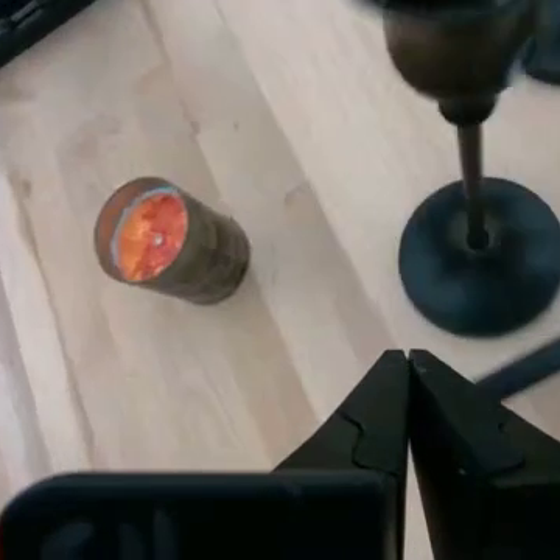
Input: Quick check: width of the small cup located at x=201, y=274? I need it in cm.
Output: 6.8 cm.
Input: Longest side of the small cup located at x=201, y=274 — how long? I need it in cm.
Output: 11.2 cm.
